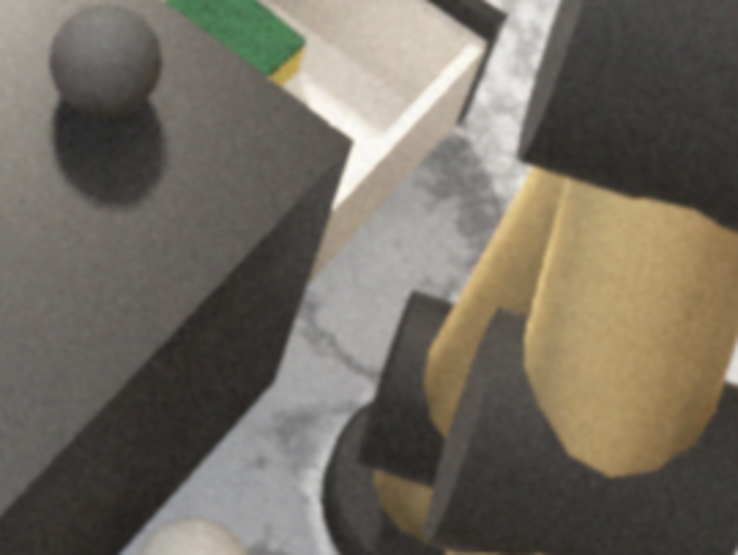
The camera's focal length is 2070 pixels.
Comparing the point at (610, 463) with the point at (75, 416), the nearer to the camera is the point at (610, 463).
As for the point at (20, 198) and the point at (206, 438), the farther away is the point at (206, 438).
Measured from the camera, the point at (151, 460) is 113cm away.
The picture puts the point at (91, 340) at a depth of 98cm.
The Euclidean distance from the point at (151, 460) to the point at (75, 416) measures 18cm.
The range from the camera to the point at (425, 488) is 118cm.
